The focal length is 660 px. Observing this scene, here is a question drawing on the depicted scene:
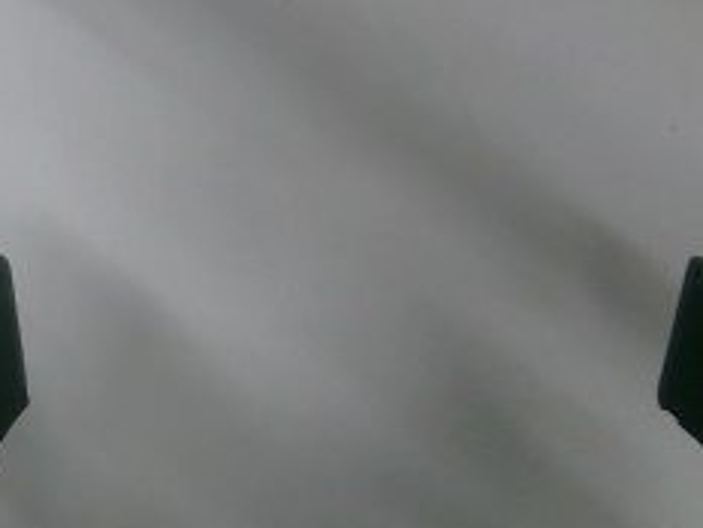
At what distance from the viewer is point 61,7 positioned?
0.387 ft

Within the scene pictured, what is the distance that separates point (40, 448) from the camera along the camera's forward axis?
10.7 centimetres

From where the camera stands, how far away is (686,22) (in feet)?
0.472

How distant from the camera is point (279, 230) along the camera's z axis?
0.121 m

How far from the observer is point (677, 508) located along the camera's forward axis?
130 mm

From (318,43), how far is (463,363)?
67 mm

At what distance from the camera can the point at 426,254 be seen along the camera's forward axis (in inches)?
4.97

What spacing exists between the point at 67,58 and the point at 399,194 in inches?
2.65

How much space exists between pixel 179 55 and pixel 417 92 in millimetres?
47

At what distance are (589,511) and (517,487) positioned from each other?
1.5cm

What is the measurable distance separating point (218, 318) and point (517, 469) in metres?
0.061

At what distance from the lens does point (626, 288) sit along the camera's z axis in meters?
0.133

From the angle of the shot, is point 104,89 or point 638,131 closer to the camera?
point 104,89

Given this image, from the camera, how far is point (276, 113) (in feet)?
0.406

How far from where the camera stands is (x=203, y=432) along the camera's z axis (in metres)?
0.113

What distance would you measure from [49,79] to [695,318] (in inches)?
4.36

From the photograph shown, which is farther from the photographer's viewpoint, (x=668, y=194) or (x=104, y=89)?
(x=668, y=194)

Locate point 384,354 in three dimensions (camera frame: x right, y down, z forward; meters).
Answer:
(0.006, 0.017, 0.122)

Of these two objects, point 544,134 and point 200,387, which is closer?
point 200,387

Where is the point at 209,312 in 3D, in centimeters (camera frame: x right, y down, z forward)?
(-2.6, 0.9, 11.6)

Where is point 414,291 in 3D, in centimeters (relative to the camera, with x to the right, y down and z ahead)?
(1.1, 0.5, 12.5)
